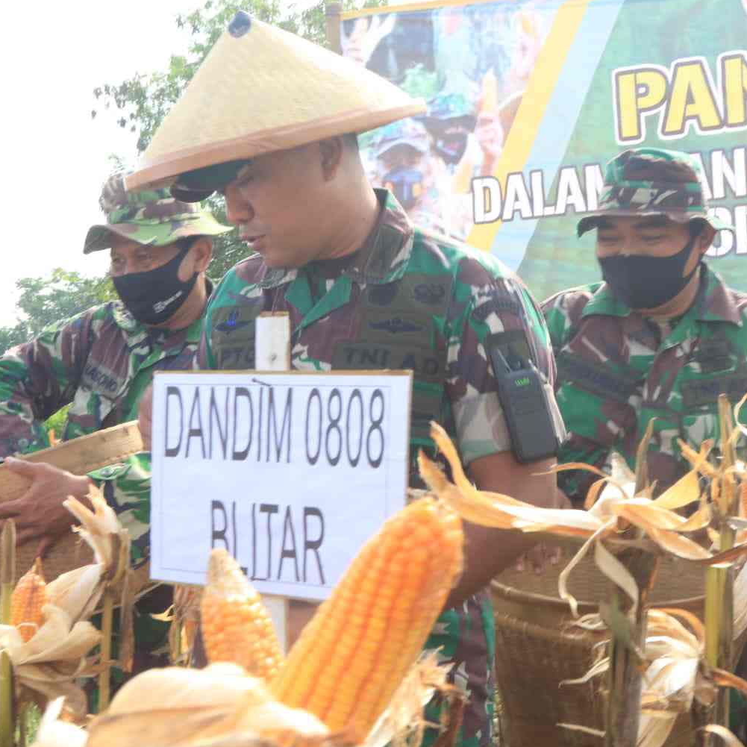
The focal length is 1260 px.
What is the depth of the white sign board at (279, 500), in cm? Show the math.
Opposite edges: (149, 483), (407, 483)
Actual size ≈ 33.3 cm
Apparent size = 407 - 149 = 258 px
Distance from the camera = focal length × actual size / apparent size = 1260 × 33.3 / 258 = 162.6 cm
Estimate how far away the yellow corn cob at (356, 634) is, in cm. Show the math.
Opposite edges: (447, 507), (315, 717)
Actual size ≈ 17.3 cm
Apparent size = √((447 - 315)² + (717 - 507)²) = 248 px
Distance from the camera = focal length × actual size / apparent size = 1260 × 17.3 / 248 = 87.9 cm
